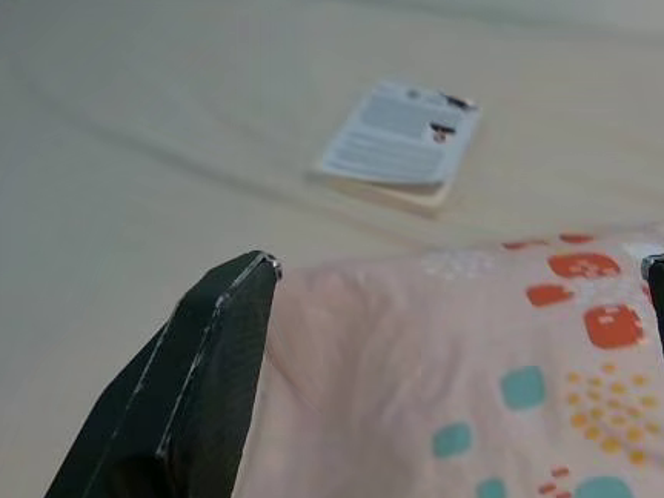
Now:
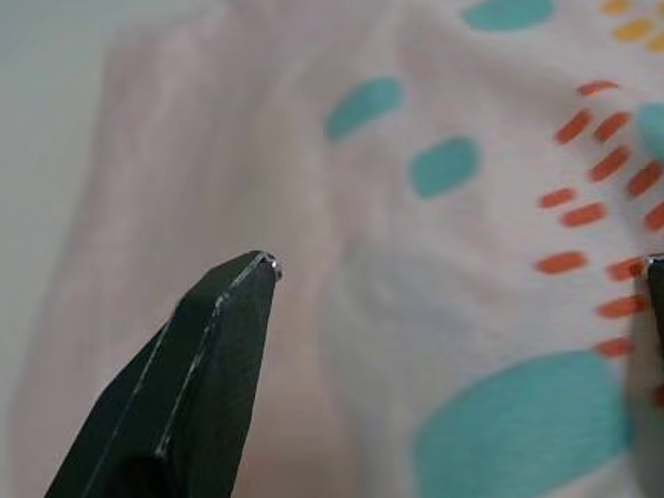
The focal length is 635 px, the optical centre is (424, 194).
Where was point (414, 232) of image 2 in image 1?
[444, 477]
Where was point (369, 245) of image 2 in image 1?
[427, 480]
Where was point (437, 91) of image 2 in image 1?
[453, 402]
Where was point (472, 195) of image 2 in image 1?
[467, 460]
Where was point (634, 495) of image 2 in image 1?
out of view
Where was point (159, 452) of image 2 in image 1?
on the gripper
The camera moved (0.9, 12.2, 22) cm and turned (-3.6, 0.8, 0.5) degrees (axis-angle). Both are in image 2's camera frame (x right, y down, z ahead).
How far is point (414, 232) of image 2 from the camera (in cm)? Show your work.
Match in image 1: (444, 477)
Lens distortion: small
Corrected for the turn = (444, 477) rotated by (3.6, -0.8, -0.5) degrees = (437, 430)
Parallax in y = 430 - 232 = 198 px
Pixels from centre = 430 - 194 = 236 px
Depth = (focal length * move down - pixels from centre * move ahead) / parallax = (635 * 12.2 - 236 * 22) / 198 = (7747 - 5192) / 198 = 2555 / 198 = 12.9 cm
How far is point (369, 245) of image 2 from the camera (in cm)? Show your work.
Match in image 1: (427, 480)
Lens distortion: small
Corrected for the turn = (427, 480) rotated by (3.6, -0.8, -0.5) degrees = (420, 433)
Parallax in y = 433 - 245 = 188 px
Pixels from centre = 433 - 194 = 239 px
Depth = (focal length * move down - pixels from centre * move ahead) / parallax = (635 * 12.2 - 239 * 22) / 188 = (7747 - 5258) / 188 = 2489 / 188 = 13.2 cm
